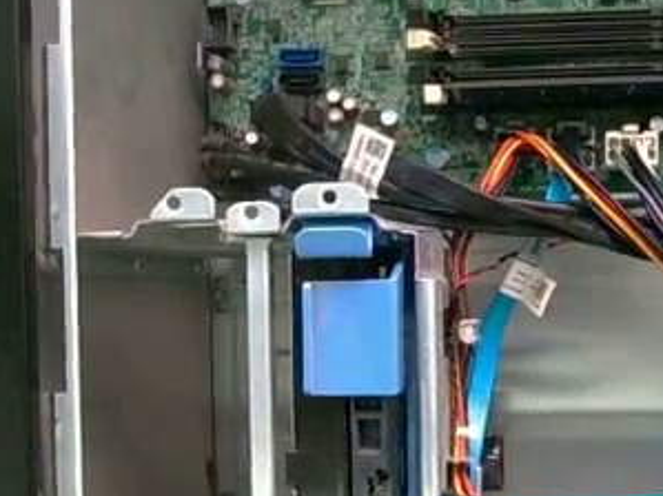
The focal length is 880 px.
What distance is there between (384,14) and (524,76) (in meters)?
0.060

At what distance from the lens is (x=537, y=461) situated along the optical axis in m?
0.340

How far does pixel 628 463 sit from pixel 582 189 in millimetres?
125

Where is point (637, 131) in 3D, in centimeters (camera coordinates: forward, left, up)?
(30.3, -10.9, 4.2)

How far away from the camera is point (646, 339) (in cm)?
33.4

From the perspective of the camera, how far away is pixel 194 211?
0.678ft

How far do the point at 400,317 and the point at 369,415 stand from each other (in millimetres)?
24

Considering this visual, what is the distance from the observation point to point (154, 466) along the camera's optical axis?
0.293 m

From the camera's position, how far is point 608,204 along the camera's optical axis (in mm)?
271

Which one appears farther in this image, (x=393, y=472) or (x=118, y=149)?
(x=118, y=149)

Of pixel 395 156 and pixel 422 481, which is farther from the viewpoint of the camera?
pixel 395 156

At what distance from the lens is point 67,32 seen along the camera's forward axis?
203mm

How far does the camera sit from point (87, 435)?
9.70 inches

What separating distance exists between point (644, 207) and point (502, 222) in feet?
0.154

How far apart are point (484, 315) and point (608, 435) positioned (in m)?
0.086

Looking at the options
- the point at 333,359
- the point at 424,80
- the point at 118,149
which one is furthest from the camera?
the point at 424,80

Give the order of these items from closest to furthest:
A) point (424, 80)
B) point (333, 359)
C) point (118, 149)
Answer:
point (333, 359)
point (118, 149)
point (424, 80)

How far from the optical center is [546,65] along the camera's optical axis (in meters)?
0.323

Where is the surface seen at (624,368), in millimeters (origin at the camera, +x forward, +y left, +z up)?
(335, -116, -48)

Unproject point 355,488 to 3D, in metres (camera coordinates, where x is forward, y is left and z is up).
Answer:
(0.202, -0.006, -0.056)

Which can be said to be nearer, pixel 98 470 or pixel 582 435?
pixel 98 470

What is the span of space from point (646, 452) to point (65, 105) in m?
0.250

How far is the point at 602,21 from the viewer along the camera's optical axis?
1.046 feet
